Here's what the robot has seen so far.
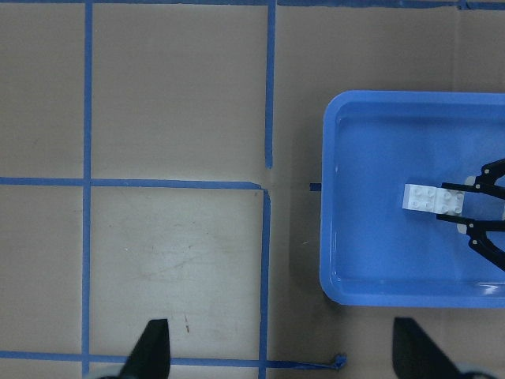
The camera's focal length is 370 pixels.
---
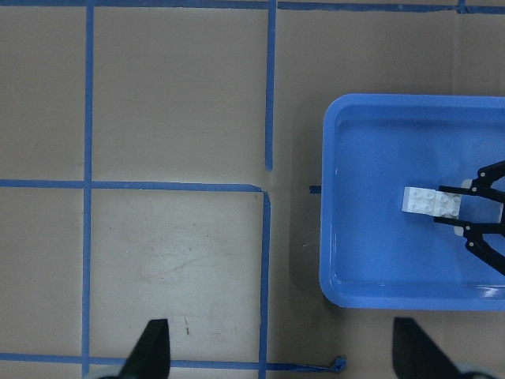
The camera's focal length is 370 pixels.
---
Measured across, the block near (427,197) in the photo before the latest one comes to 34 mm.
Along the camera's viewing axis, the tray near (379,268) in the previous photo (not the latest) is 484 mm out.
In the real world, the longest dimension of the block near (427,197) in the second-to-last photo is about 71 mm.
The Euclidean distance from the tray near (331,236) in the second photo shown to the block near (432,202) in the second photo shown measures 135 mm.
